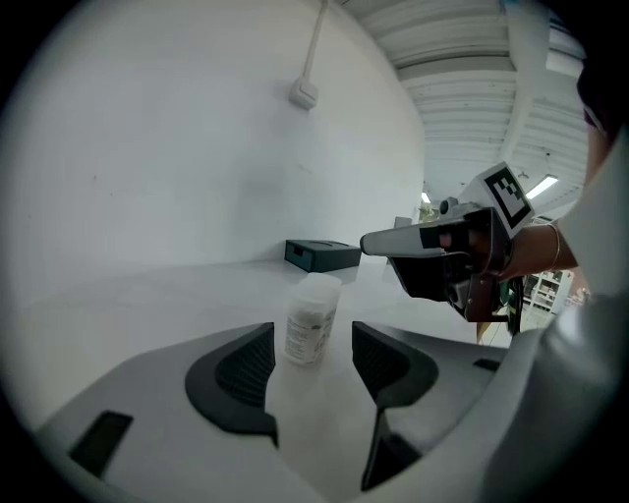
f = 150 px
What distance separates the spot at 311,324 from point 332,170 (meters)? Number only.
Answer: 0.586
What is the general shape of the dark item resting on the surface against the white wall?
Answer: Rectangular and box-like
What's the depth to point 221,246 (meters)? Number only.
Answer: 0.357
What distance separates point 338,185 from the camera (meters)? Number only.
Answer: 0.590
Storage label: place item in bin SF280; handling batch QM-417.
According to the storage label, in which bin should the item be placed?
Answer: The item should be placed in bin SF280.
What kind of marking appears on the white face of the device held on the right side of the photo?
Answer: A black-and-white square marker pattern
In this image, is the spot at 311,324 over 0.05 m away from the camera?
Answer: yes
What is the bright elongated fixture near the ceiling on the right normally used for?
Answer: Lighting the room
